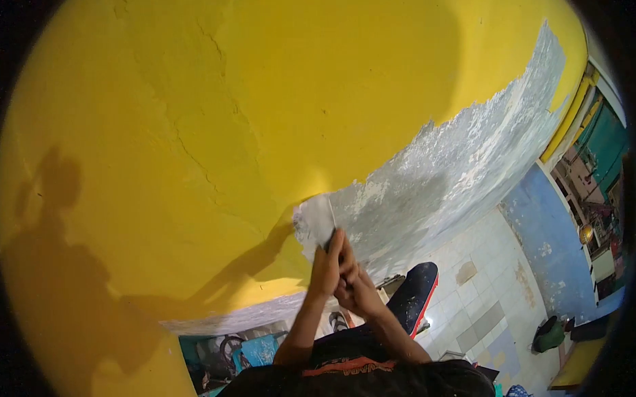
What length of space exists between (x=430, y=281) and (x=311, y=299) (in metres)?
0.53

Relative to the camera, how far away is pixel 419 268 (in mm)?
699

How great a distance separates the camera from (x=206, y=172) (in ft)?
0.67

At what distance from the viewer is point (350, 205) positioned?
39.6 centimetres

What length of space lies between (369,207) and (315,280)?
0.20m

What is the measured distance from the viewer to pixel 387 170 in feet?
1.12

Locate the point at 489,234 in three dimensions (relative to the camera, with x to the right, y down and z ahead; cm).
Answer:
(253.2, 51.0, 229.1)

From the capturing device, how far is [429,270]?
0.67 meters

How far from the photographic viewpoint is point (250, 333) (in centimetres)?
227.2

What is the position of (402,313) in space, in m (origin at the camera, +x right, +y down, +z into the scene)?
(0.275, 0.370, 0.567)

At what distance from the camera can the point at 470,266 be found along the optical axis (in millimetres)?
2201

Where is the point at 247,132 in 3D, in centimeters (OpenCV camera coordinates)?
(-6.8, -6.3, 18.6)

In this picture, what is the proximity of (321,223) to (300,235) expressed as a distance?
0.11 meters

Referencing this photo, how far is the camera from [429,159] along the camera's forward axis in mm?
369

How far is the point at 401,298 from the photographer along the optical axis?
24.70 inches
